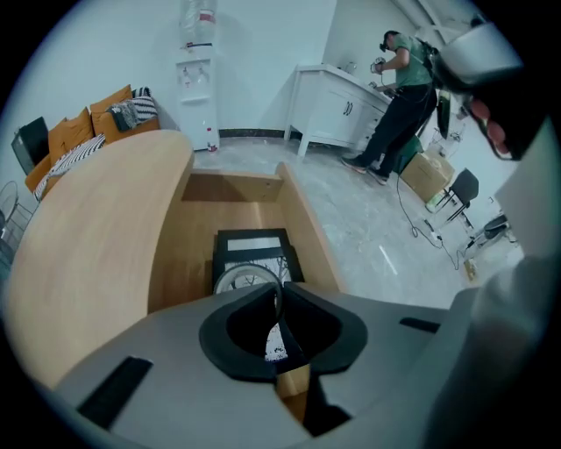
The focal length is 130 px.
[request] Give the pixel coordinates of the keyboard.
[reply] I can't tell, because I don't see any keyboard.
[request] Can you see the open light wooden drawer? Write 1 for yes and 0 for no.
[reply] 1
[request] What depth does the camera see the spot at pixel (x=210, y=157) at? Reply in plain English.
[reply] Estimated at 915 millimetres.
